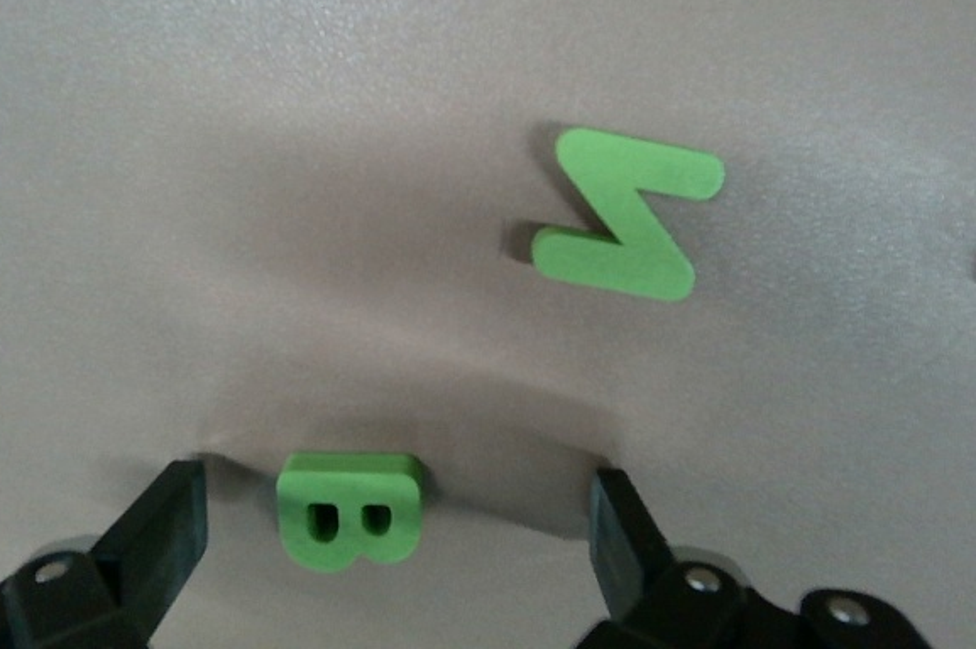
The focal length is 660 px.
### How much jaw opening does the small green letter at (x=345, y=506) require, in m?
About 0.031 m

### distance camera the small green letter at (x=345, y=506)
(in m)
About 0.142 m

